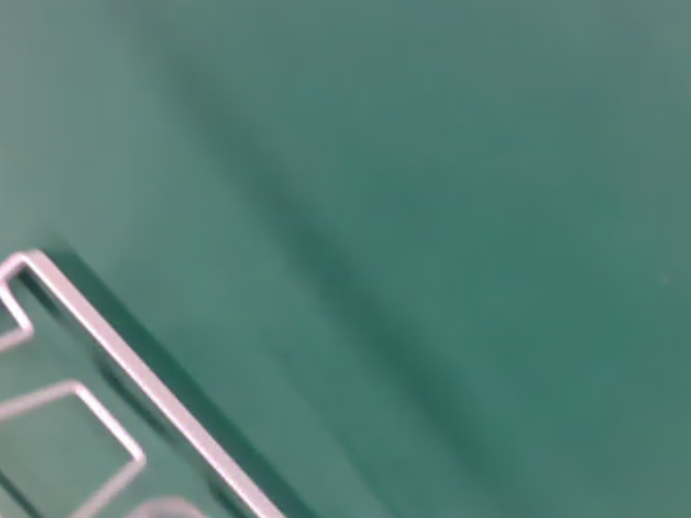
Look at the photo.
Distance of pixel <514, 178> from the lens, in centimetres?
38.2 cm
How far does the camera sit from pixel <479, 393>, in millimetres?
398 mm
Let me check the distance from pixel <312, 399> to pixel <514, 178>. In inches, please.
5.2 in
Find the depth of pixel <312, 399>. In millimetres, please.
413 mm
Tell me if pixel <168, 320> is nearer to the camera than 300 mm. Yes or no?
no
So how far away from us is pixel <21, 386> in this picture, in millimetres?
437 mm
